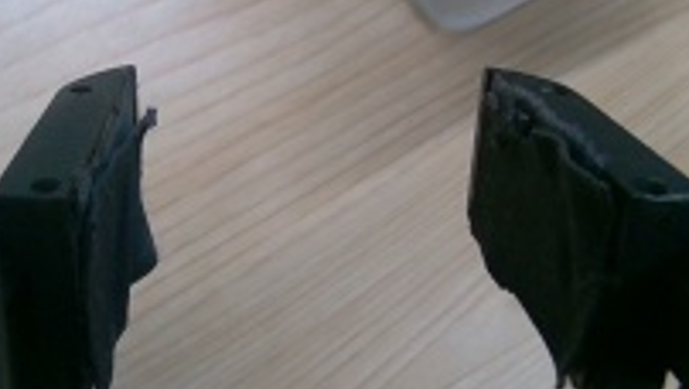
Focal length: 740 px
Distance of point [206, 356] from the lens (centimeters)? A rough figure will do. 17 centimeters.
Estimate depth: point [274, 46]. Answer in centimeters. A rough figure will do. I'd say 19 centimeters.
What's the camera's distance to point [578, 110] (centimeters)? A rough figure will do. 9 centimeters or so.
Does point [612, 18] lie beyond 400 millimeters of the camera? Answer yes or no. no
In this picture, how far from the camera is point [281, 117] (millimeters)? Close to 188 millimeters.
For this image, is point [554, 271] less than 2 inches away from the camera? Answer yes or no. no
